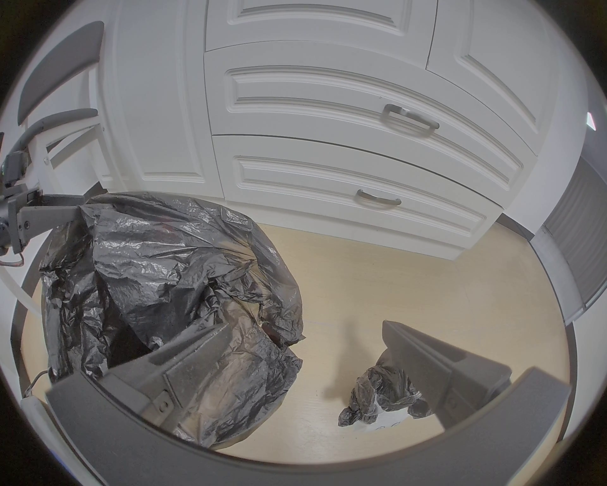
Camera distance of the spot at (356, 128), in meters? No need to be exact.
Its depth is about 0.26 meters.
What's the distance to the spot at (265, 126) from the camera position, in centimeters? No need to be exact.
I'd estimate 28 centimeters.
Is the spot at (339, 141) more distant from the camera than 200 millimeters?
Yes.
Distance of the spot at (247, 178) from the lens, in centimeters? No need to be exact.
It's 38 centimeters away.
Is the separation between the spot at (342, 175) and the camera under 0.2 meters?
No.
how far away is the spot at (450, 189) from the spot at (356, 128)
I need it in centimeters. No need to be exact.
~26 centimeters
